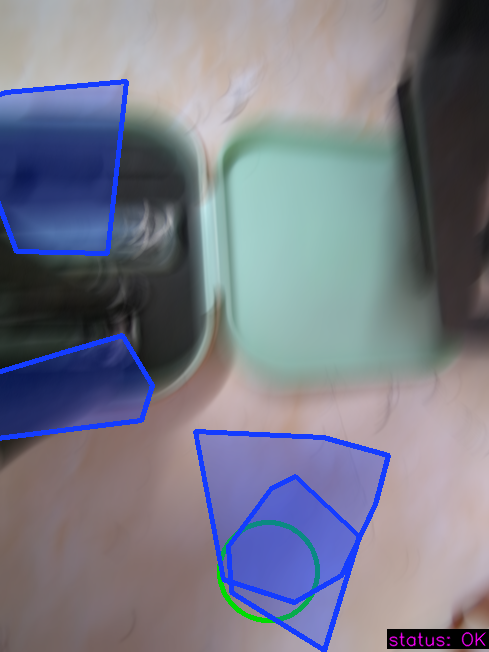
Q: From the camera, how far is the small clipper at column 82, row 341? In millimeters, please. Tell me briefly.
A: Close to 107 millimeters.
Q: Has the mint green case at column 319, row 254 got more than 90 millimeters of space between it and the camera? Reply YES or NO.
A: YES
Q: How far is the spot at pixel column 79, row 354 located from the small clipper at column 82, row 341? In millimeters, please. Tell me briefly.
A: Straight line: 5 millimeters.
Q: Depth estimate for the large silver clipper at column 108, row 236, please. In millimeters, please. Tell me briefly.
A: I'd estimate 108 millimeters.
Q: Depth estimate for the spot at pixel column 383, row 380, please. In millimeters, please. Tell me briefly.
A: Roughly 128 millimeters from the viewpoint.
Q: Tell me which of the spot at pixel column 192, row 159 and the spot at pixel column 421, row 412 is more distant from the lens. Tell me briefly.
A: The spot at pixel column 421, row 412 sits farther back.
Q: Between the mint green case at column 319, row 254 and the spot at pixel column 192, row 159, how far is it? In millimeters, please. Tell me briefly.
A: Roughly 61 millimeters in a straight line.
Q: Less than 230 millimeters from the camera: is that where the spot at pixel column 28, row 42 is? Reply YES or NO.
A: YES
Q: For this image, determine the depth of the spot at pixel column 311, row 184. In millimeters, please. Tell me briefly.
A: Its depth is about 123 millimeters.
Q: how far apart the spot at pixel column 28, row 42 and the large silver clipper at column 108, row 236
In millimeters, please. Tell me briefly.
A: roughly 100 millimeters
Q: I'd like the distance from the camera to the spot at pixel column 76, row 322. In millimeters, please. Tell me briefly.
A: The depth is 108 millimeters.
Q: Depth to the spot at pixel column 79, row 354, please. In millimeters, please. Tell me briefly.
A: It's 107 millimeters away.
